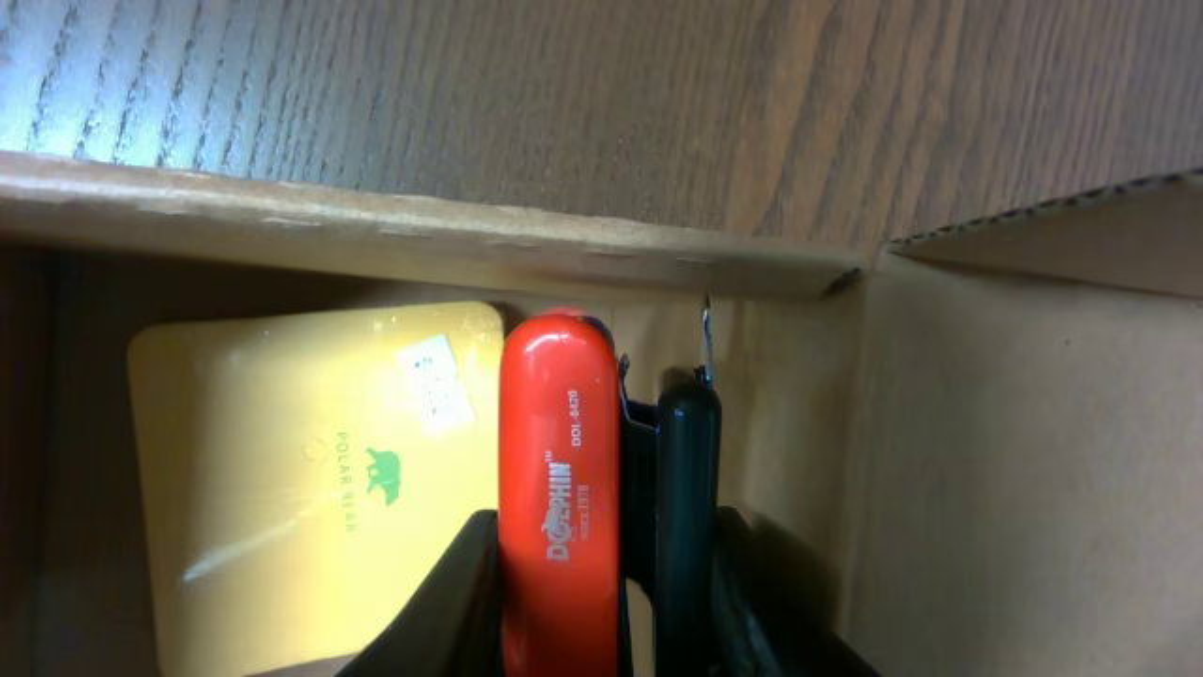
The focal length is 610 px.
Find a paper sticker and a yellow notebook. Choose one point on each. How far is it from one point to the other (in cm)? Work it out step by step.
Paper sticker: pixel (427, 358), depth ≈ 14.5 cm
Yellow notebook: pixel (314, 416), depth ≈ 13.9 cm
Difference in the image plane ≈ 2.8 cm
Depth difference = 14.5 − 13.9 = 0.6 cm
Straight-line distance = √(difference in the image plane² + depth difference²) = √(2.8² + 0.6²) = 2.9 cm
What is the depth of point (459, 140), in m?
0.15
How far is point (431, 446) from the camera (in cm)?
14.5
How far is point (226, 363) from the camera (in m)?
0.14
